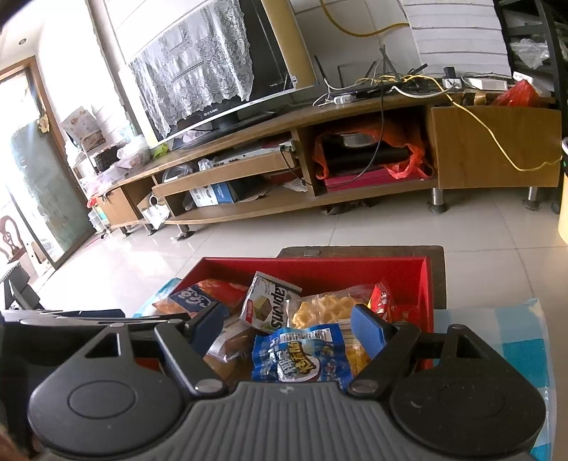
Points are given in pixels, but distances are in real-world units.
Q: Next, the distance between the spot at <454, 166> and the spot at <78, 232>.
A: Approximately 3055 mm.
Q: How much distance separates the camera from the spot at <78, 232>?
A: Approximately 2159 mm.
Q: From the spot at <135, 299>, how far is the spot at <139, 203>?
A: Approximately 562 mm.
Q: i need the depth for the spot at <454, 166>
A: Approximately 599 mm.
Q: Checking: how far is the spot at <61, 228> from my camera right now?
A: Approximately 2009 mm.
